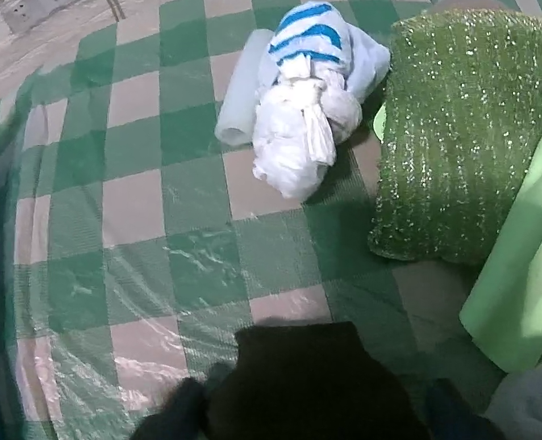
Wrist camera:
**Question:** If I drew a straight line from the point at <69, 358> to the point at <78, 371>, how long would it be, in millimetres?
**Answer:** 7mm

**Question:** At what distance from the camera does the point at <146, 309> appear, in millimetres?
**Answer:** 132mm

**Question:** From this vantage point, how far off is the point at <49, 297>, in millimetres?
**Answer:** 129mm

**Question:** Say the depth of the point at <78, 371>. In millimetres, please.
**Answer:** 118mm

**Question:** Taking depth into account, what's the distance between the point at <261, 201> and the point at <49, 297>, in millimetres?
**Answer:** 104mm

**Question:** For this image, determine the depth of the point at <261, 201>. In millimetres, please.
**Answer:** 151mm

